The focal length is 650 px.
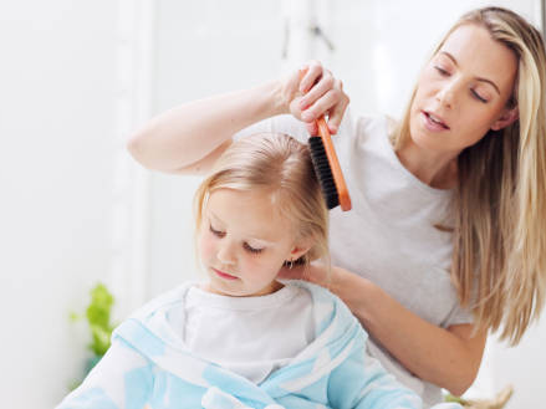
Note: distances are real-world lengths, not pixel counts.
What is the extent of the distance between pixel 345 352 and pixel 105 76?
1.24 metres

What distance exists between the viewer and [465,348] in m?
1.10

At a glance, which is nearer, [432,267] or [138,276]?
[432,267]

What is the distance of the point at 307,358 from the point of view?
2.67 ft

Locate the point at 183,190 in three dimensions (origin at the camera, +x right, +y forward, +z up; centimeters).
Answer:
(-27, 200, 4)

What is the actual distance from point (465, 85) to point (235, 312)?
0.51 meters

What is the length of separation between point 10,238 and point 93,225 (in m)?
0.39

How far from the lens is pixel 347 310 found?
0.90 meters

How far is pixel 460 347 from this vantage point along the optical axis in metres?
1.09

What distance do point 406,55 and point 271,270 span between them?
49.3 inches

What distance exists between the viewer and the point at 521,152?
1067 mm

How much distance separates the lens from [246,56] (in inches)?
78.9

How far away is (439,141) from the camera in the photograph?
41.4 inches

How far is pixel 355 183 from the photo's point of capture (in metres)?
1.07

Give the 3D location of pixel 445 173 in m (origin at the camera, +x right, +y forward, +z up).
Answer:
(0.32, 1.21, 0.06)

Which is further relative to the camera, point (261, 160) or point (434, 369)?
point (434, 369)

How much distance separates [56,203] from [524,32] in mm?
1086

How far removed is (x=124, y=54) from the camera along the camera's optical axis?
192 cm

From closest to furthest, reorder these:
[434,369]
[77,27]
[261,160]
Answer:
[261,160] → [434,369] → [77,27]

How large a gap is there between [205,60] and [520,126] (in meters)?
1.18

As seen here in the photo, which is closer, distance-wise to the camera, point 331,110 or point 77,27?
point 331,110

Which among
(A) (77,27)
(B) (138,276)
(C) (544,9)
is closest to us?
(C) (544,9)

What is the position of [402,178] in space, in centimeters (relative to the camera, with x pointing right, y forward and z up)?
(22, 111, 4)
